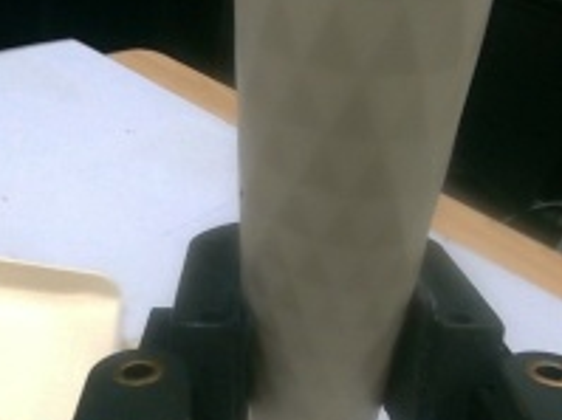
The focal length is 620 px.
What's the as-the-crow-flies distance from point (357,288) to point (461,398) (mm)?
About 20 millimeters apart.
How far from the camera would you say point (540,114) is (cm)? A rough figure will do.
I'd estimate 165 centimeters.
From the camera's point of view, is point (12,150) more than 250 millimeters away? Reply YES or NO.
YES
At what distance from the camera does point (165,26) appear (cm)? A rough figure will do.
156 centimeters or so.
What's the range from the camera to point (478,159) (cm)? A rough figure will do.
Close to 182 centimeters.
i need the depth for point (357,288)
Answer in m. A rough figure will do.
Depth: 0.08 meters.
